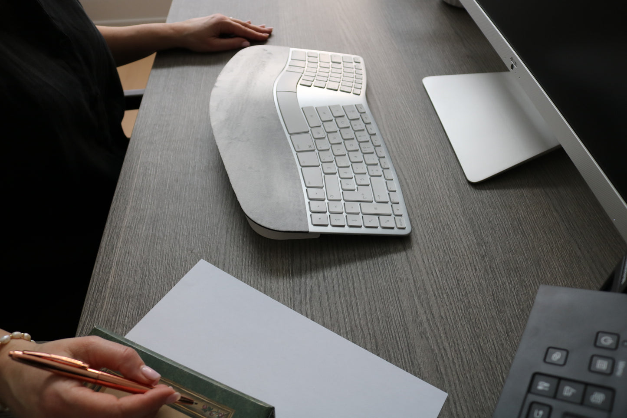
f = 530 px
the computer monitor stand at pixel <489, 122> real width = 0.219 meters.
